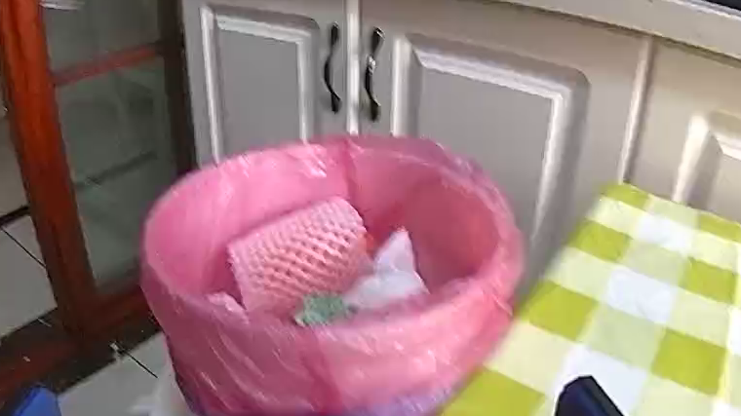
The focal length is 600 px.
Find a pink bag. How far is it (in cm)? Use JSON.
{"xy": [362, 379], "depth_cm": 30.6}
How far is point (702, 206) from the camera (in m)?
0.557
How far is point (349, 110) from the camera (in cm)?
84.0
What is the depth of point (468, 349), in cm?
33.8
